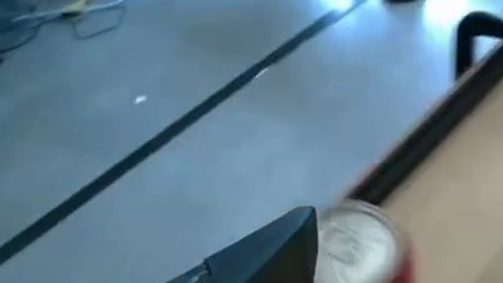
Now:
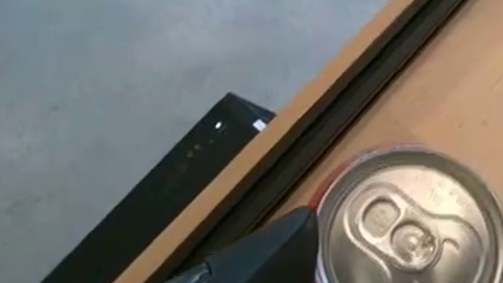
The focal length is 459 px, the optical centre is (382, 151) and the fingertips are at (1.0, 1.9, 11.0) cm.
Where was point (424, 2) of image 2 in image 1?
[409, 143]
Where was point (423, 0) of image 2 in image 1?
[409, 141]
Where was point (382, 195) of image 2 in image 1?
[339, 229]
